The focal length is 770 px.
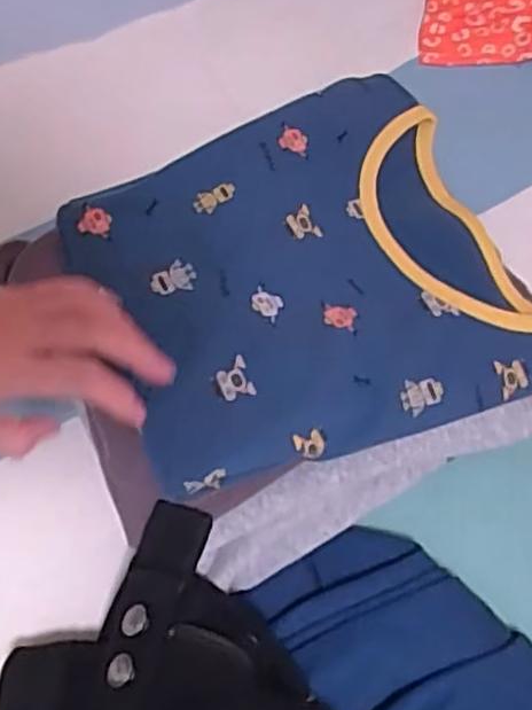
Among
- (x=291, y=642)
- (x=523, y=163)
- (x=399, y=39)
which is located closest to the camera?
(x=291, y=642)

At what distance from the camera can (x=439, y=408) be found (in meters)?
0.49

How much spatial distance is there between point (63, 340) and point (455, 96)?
0.47 m

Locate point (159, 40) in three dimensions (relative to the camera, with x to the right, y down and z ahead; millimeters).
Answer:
(-92, -271, 637)

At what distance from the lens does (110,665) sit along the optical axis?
478mm

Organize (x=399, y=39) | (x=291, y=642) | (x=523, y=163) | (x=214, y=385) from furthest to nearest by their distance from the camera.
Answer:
(x=523, y=163) → (x=399, y=39) → (x=291, y=642) → (x=214, y=385)

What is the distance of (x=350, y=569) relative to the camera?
1.714ft

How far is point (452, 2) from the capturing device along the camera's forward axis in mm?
650

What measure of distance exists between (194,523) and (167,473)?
1.37 inches

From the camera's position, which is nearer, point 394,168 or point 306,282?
point 306,282

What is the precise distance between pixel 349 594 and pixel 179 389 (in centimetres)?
17.4

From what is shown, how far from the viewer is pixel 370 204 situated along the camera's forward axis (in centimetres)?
53.1

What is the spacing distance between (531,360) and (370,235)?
13.1cm

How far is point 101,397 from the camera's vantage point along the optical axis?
40.8cm

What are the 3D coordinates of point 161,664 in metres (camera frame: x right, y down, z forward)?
(-0.060, 0.172, 0.469)

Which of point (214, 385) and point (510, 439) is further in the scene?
point (510, 439)

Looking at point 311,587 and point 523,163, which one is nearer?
point 311,587

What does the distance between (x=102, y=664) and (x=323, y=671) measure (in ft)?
0.43

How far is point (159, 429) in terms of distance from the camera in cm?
46.4

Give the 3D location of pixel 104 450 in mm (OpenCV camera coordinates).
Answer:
(-96, 55, 476)

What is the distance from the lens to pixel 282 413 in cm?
46.0

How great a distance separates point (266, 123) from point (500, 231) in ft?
0.75

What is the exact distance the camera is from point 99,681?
19.00 inches
